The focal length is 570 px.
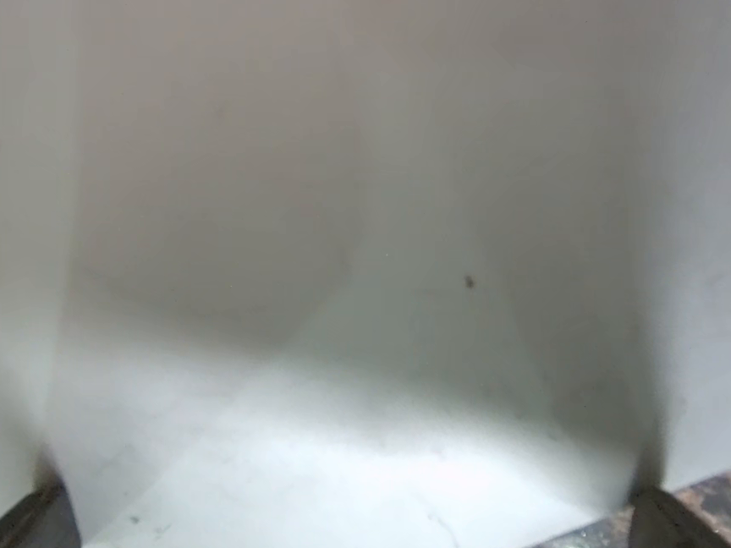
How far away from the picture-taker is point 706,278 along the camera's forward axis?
0.078 m

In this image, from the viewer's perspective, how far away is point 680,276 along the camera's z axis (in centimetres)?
7.8

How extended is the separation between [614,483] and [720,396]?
0.021 meters

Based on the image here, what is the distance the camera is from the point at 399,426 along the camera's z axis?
0.297 feet

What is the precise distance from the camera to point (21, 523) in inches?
3.43

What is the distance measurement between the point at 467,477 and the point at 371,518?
0.018m

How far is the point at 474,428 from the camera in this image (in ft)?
0.298

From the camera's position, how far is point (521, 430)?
91 mm

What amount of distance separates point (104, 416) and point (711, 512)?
0.386ft

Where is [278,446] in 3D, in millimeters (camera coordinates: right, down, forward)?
(-14, 25, 93)

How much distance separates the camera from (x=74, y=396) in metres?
0.089

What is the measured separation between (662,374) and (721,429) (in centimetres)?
1.5

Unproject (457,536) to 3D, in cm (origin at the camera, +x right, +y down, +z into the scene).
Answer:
(1.5, 4.1, 10.4)

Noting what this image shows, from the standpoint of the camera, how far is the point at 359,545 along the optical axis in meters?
0.104

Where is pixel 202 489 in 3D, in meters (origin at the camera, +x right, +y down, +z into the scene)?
(-0.027, 0.033, 0.098)

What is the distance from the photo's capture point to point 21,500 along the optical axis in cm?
9.5
